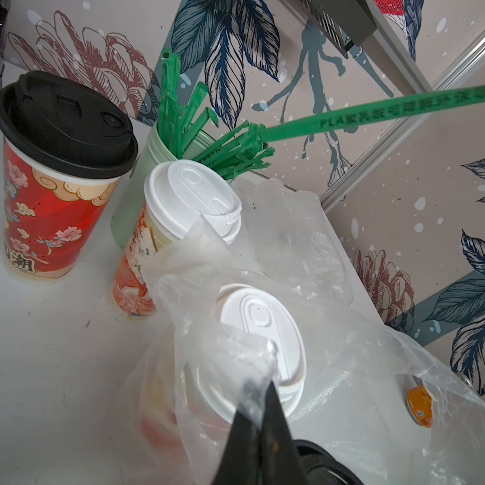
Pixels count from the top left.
<question>Rotate this picture by 180°. Which side is the cup at (70, 142) on relative to the white lid at (186, 190), right or left?</question>
<answer>right</answer>
<question>Which direction, left or right as seen in the image, should the white lid at (186, 190) be nudged to get it closer to the cup at (70, 142)?</question>
<answer>left</answer>
